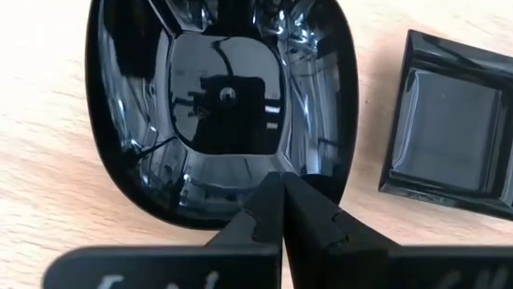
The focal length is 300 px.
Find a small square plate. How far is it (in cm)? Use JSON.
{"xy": [462, 164], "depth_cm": 11.8}
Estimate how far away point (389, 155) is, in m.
0.116
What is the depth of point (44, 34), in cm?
11.6
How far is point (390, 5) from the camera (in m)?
0.132
